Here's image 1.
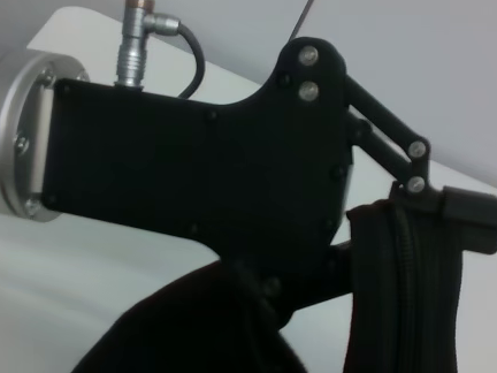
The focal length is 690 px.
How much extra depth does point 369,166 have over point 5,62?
39.1 cm

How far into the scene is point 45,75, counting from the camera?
19.6 cm

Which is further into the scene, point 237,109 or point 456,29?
point 456,29

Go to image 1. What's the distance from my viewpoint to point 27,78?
19.1 cm

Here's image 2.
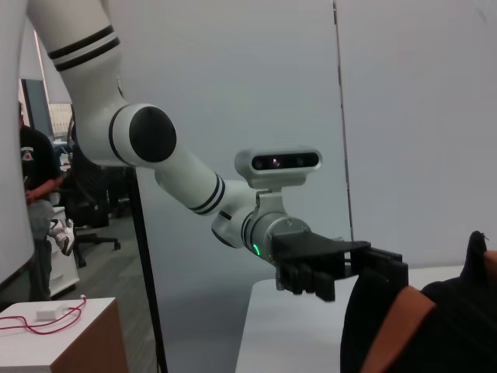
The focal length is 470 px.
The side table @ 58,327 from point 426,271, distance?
93.0 cm

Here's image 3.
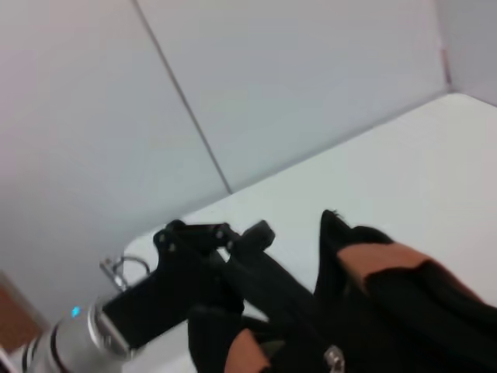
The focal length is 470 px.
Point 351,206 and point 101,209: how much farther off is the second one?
13.7 cm

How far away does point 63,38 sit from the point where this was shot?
62.3 cm

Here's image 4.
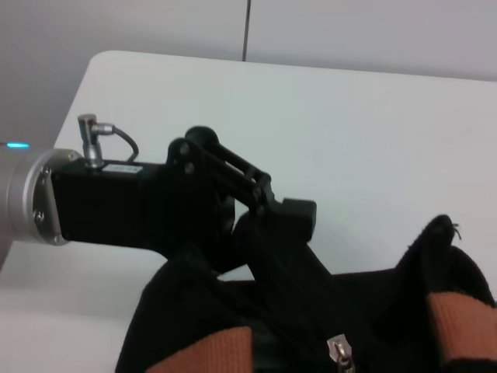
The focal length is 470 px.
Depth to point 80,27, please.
61.2 cm

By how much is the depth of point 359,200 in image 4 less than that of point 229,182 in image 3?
31.0 cm

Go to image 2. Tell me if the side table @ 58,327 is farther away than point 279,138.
yes

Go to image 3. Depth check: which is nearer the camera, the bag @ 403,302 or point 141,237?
the bag @ 403,302

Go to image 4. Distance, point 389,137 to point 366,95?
7.7 cm

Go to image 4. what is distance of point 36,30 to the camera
62.0 cm

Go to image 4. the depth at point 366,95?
58.1 cm

